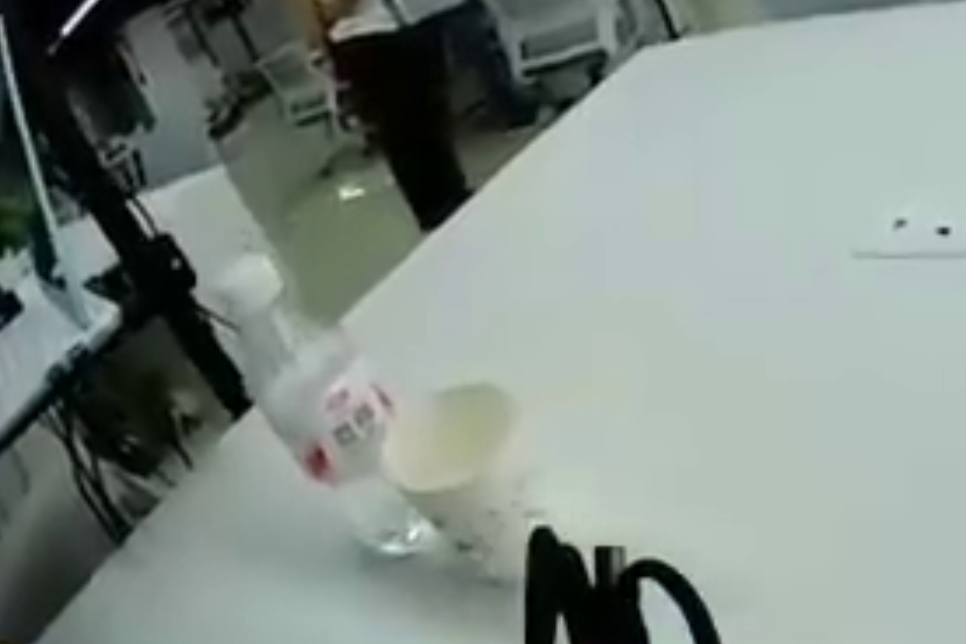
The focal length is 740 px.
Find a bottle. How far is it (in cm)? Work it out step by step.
Location: (316, 386)
Edge pixels: (282, 436), (368, 376)
Apparent size = sqrt((368 - 282)**2 + (436 - 376)**2) = 105 px
Actual size ~ 5.1 cm
Distance = focal length * actual size / apparent size = 740 * 5.1 / 105 = 35.9 cm
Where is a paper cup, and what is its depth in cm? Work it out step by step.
Location: (449, 453)
Edge pixels: (441, 393), (474, 561)
Apparent size = sqrt((474 - 441)**2 + (561 - 393)**2) = 171 px
Actual size ~ 8.1 cm
Distance = focal length * actual size / apparent size = 740 * 8.1 / 171 = 35.1 cm
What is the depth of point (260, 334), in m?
0.331
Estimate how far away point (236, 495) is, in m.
0.515
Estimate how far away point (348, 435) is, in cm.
34.9
